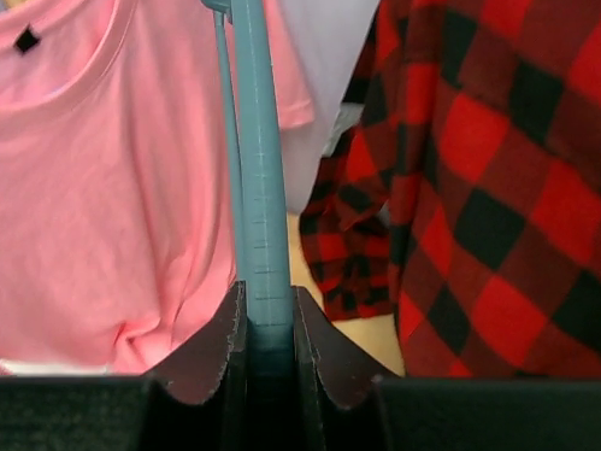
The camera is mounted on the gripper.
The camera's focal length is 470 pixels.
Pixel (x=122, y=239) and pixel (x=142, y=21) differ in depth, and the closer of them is pixel (x=142, y=21).
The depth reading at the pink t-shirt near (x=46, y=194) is 35.6 centimetres.
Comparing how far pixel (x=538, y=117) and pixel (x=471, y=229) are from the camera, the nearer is pixel (x=538, y=117).
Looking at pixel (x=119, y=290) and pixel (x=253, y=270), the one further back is pixel (x=119, y=290).
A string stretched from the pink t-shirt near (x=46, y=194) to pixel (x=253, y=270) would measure 30.5 centimetres.
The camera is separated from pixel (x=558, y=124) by 23.0 centimetres.
